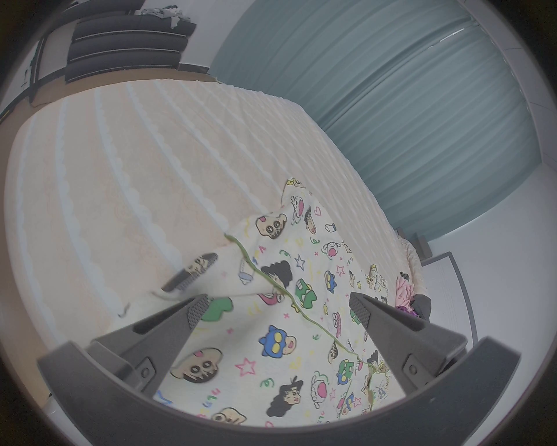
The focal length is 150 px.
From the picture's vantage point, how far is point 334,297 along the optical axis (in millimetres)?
264

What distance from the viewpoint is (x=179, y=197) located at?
0.560ft

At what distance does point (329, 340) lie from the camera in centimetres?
20.3

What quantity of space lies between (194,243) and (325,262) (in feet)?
0.776

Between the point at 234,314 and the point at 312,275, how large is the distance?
0.483 ft

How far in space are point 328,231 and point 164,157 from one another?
13.80 inches

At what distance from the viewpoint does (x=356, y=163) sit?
4.166 feet

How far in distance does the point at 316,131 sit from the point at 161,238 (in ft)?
3.163

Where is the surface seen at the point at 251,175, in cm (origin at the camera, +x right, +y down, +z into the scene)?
(-5.0, -8.8, 27.5)

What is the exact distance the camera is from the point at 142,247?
12.1cm

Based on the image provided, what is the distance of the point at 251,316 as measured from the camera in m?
0.154

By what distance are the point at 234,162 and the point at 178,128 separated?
0.409 feet

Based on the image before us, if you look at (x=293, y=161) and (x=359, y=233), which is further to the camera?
(x=359, y=233)

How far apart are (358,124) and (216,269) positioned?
150.8 cm

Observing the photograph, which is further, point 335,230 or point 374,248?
point 374,248

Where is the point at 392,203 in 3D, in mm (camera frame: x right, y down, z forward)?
(1177, -199, 1302)

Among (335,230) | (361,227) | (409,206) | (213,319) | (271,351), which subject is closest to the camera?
(213,319)

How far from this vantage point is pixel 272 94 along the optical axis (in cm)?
119.8

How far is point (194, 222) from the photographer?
171mm

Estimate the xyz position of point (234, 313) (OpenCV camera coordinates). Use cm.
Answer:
(-4.6, 9.7, 14.2)

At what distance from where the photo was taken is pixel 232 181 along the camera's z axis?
0.239m

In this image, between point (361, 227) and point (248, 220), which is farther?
point (361, 227)

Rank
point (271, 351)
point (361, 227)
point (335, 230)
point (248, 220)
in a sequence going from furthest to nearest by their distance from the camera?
point (361, 227) > point (335, 230) > point (248, 220) > point (271, 351)
